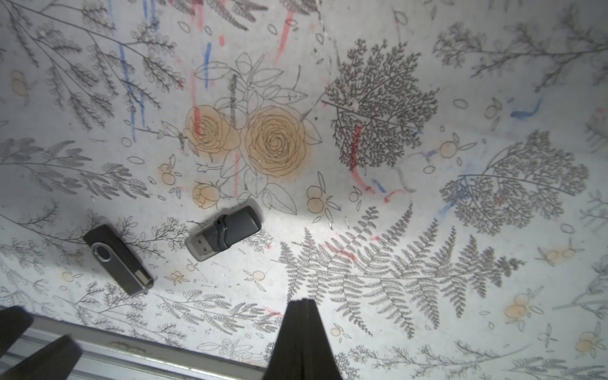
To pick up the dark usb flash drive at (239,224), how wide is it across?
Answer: Probably around 1.9 centimeters.
